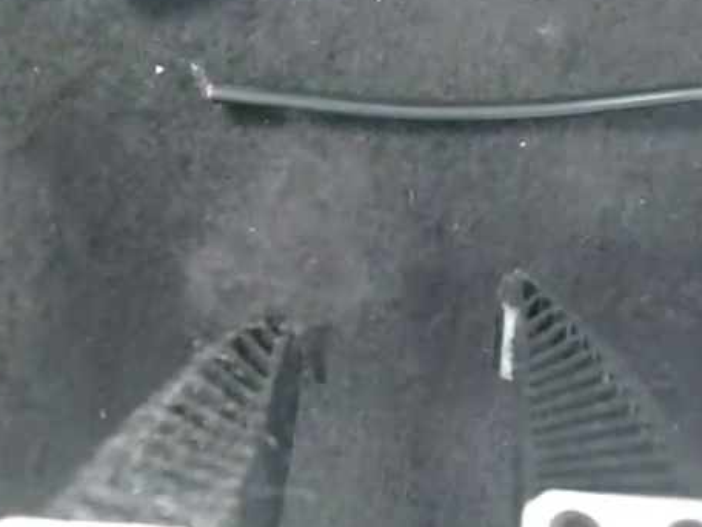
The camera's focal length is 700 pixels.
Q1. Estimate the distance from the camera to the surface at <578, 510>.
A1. 7.7 cm

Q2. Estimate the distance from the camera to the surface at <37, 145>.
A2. 16.4 cm

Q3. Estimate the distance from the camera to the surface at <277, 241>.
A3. 16.0 cm

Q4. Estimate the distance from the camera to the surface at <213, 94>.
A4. 15.8 cm

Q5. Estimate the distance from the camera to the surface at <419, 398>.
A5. 15.9 cm

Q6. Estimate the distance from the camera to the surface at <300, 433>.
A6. 16.3 cm

